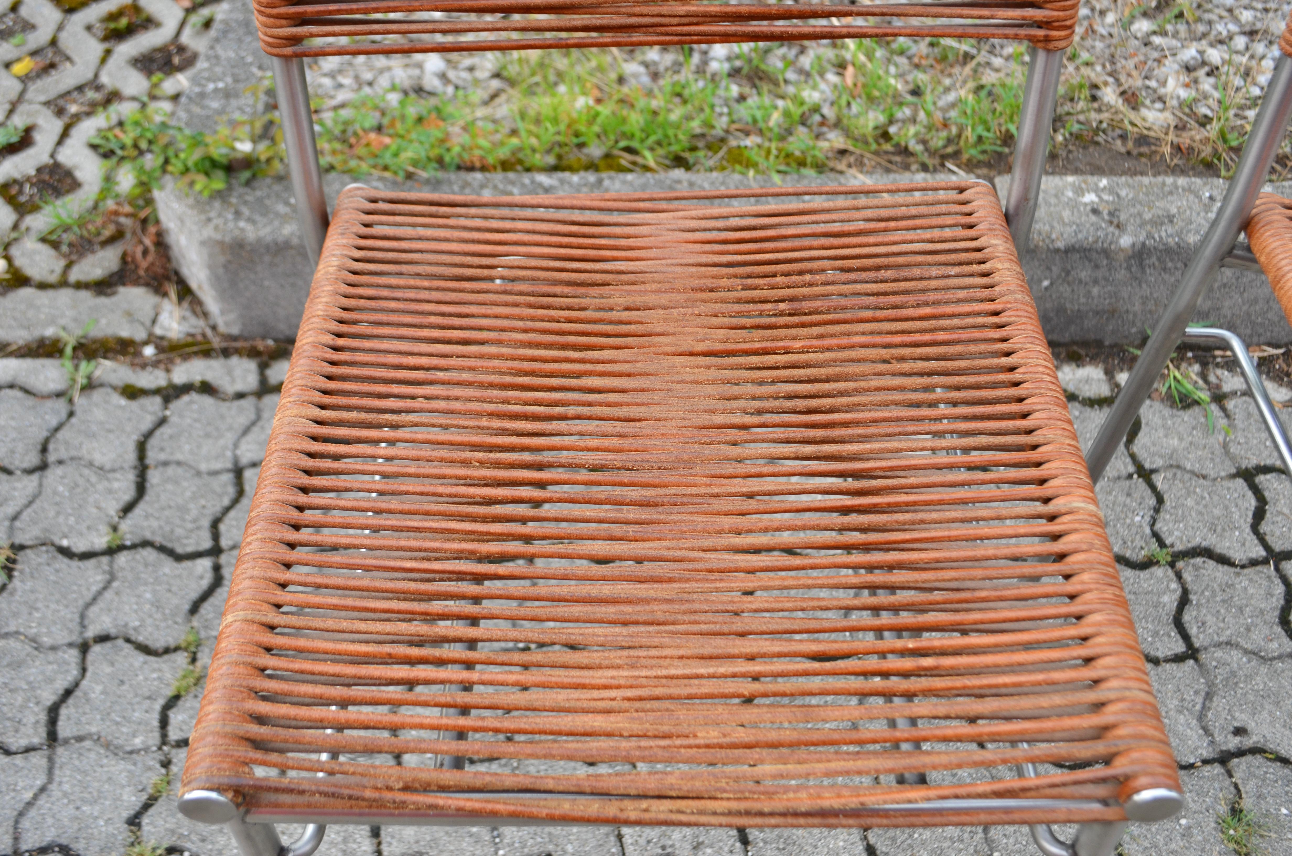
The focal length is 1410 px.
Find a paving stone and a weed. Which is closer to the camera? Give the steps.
Paving stone: pixel (149, 598), depth ≈ 112.2 cm
Weed: pixel (76, 366), depth ≈ 128.5 cm
Compare the depths: 112.2 < 128.5
Closer: paving stone
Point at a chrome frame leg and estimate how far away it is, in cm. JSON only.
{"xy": [300, 153], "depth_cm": 85.8}
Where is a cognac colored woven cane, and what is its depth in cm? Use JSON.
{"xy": [680, 523], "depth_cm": 77.0}
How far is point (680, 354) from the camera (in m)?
0.845
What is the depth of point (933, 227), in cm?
88.3
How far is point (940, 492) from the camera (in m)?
0.777
